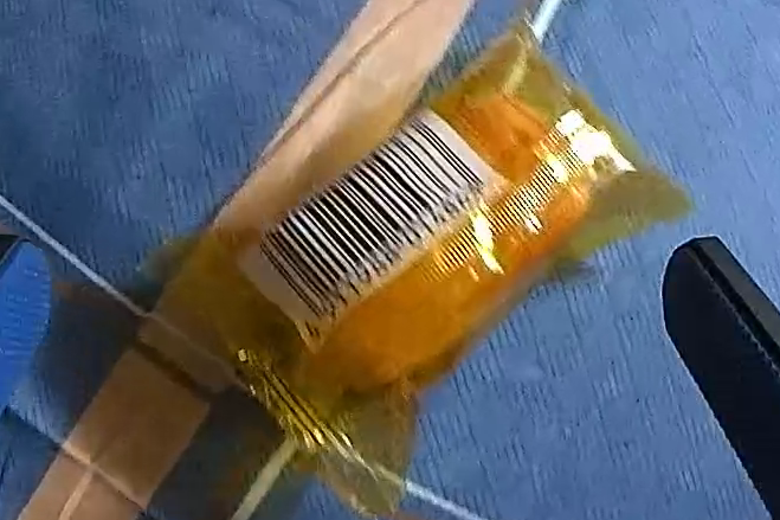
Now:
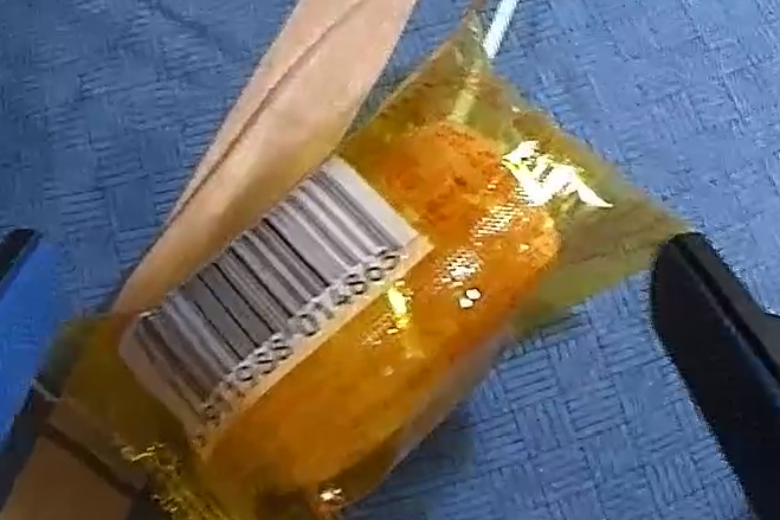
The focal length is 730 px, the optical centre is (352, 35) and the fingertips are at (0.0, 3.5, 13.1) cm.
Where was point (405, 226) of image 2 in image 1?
[485, 167]
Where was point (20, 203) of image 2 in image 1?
[117, 140]
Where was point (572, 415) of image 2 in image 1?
[582, 347]
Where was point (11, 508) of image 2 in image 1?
[90, 415]
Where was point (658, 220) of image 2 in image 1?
[666, 191]
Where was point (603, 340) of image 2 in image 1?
[610, 287]
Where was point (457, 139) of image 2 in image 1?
[519, 105]
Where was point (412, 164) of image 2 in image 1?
[486, 121]
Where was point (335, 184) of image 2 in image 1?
[428, 130]
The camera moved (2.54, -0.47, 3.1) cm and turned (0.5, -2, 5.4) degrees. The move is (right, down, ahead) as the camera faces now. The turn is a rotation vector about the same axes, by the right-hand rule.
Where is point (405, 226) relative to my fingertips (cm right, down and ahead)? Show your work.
Same point in image 1: (485, 167)
Lens distortion: small
Corrected for the turn = (485, 167) rotated by (-0.5, 2, -5.4) degrees = (524, 160)
Parallax in x = 524 - 405 = 119 px
Pixels from centre = 524 - 352 = 172 px
Depth = (focal length * move right - pixels from centre * move ahead) / parallax = (730 * 2.54 - 172 * 3.1) / 119 = (1854.2 - 533.2) / 119 = 1321 / 119 = 11.1 cm
Right of the camera = (x - centre x) * depth / focal length = (405 - 352) * 11.1 / 730 = 0.8 cm
Down from the camera = (y - centre y) * depth / focal length = (226 - 35) * 11.1 / 730 = 2.9 cm
Offset = (right, down, depth) - fingertips = (0.8, 2.9, 11.1) - (0.0, 3.5, 13.1) = (0.8, -0.6, -2.0) cm
Between the fingers? yes
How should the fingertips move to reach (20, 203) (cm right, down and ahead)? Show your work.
Same point in image 1: (117, 140)
Lens distortion: too large to triangulate
Estimated depth ≈ 15.3 cm
Right of the camera ≈ -7.7 cm
Down from the camera ≈ 3.9 cm
Offset = (right, down, depth) - fingertips = (-7.7, 3.9, 15.3) - (0.0, 3.5, 13.1) = (-7.7, 0.4, 2.2) cm
Between the fingers? no
